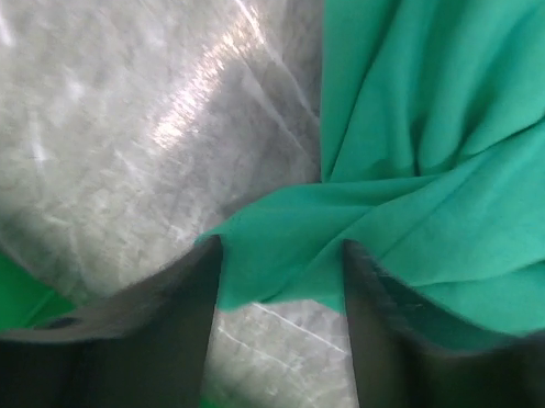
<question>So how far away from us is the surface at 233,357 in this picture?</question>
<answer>I'd say 20.9 cm.</answer>
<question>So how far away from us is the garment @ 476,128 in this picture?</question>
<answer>I'd say 13.0 cm.</answer>
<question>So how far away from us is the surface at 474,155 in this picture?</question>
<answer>I'd say 13.4 cm.</answer>
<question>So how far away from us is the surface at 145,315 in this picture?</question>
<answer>I'd say 8.3 cm.</answer>
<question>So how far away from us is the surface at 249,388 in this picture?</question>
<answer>I'd say 21.7 cm.</answer>
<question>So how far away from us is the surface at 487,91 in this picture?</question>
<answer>I'd say 12.5 cm.</answer>
